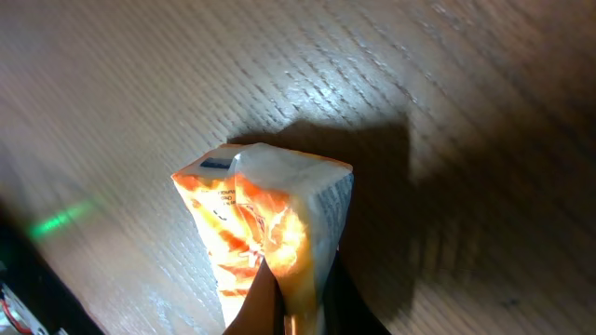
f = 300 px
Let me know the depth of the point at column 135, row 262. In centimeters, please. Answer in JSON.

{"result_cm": 18.9}

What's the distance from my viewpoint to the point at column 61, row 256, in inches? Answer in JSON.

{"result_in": 10.3}

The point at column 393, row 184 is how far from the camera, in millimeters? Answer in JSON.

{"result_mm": 82}

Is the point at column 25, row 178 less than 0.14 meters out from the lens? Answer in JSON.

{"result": false}

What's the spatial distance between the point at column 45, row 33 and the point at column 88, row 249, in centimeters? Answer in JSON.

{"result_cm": 15.6}

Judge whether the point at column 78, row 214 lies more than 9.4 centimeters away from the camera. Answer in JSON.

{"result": true}

